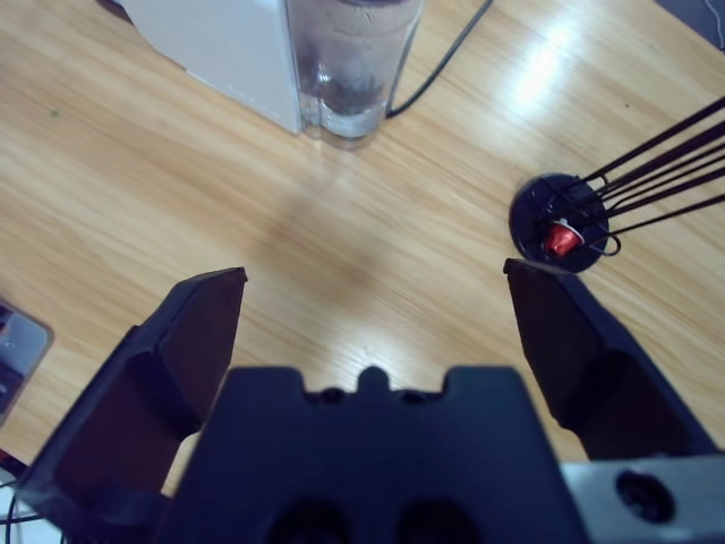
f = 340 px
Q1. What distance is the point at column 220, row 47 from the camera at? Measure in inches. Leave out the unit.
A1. 10.3

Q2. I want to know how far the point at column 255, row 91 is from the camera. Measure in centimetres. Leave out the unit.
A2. 29.7

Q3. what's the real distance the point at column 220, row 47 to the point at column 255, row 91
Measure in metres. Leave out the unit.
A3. 0.042

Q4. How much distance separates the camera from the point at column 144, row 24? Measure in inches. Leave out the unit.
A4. 11.4

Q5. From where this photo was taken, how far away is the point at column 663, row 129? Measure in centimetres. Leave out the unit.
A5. 39.7

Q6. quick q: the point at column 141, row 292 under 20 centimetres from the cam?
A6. No.

